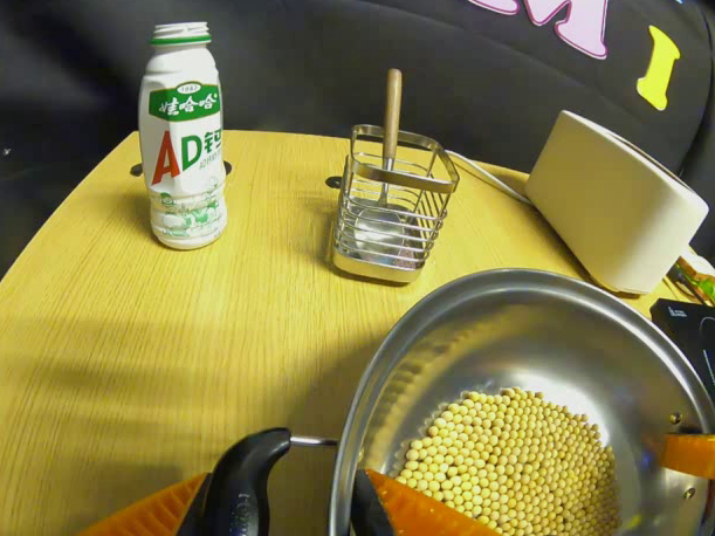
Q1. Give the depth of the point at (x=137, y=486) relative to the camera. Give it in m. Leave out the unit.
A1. 0.129

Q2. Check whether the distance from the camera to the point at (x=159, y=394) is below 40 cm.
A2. Yes

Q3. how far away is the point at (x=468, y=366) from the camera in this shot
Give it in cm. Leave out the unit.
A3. 21.4

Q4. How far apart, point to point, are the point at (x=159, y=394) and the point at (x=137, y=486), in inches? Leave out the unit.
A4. 2.4

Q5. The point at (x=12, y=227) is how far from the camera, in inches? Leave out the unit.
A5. 18.2

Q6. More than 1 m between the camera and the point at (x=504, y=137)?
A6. No

